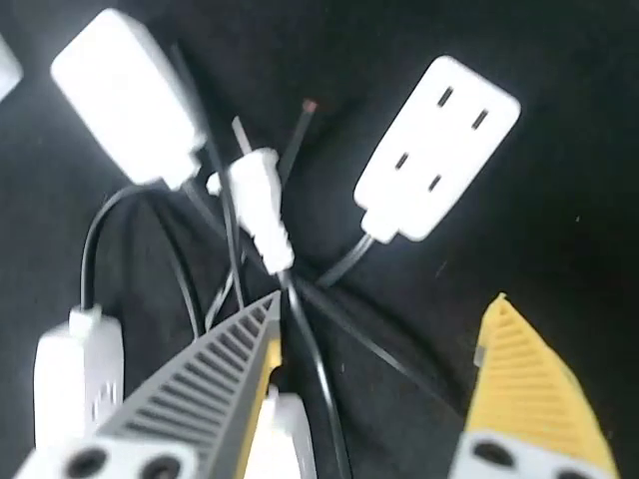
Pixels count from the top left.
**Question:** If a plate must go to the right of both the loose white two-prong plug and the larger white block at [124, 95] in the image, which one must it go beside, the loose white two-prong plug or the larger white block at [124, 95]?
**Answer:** The loose white two-prong plug

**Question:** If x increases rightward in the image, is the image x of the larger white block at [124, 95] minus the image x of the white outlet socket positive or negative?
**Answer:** Negative

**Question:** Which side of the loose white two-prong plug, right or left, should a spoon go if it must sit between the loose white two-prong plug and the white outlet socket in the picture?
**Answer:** Right

